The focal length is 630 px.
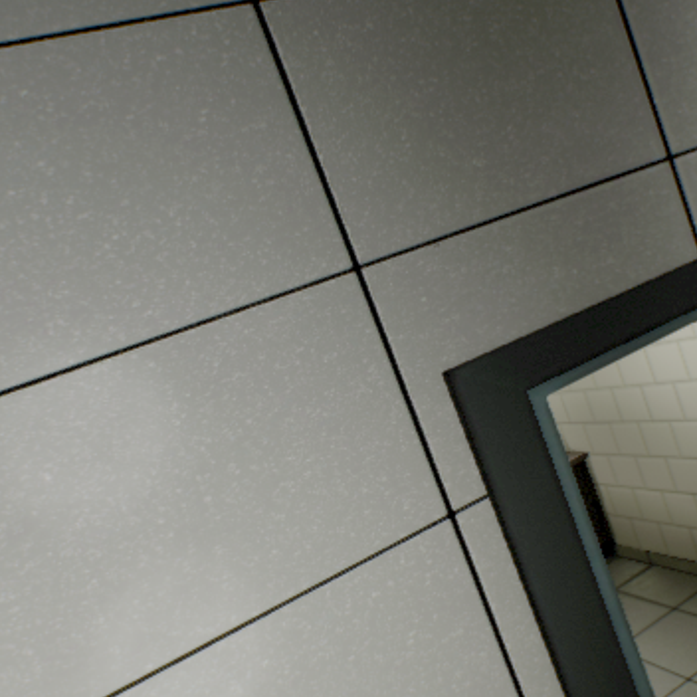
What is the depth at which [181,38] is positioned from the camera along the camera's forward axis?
1100 millimetres

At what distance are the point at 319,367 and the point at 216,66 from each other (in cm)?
54

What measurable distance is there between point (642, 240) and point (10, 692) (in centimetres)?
145

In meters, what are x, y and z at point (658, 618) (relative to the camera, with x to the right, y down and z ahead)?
(1.92, 1.69, 3.81)

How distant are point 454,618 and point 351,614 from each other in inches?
8.2

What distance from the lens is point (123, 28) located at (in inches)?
42.0

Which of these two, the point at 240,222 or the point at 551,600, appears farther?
the point at 551,600

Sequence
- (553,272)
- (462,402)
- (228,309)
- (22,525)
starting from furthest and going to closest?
(553,272) > (462,402) > (228,309) > (22,525)

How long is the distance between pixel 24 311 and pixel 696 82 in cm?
151

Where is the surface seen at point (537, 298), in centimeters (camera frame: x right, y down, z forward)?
(38, -9, 130)

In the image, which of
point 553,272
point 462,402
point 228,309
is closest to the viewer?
point 228,309

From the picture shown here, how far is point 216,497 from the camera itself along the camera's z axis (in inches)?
40.0

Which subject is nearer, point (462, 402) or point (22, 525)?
point (22, 525)

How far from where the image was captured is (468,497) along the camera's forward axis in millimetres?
1183

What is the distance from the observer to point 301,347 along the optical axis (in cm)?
110

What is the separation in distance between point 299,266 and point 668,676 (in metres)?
3.40

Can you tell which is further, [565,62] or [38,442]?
[565,62]

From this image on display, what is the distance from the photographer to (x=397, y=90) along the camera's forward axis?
48.8 inches

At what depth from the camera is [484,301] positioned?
1.25 meters

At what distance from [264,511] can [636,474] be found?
397 centimetres

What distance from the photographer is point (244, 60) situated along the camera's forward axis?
114cm

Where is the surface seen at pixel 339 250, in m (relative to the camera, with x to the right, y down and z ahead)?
(-0.02, -0.17, 1.15)

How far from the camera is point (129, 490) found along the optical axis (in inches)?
38.3
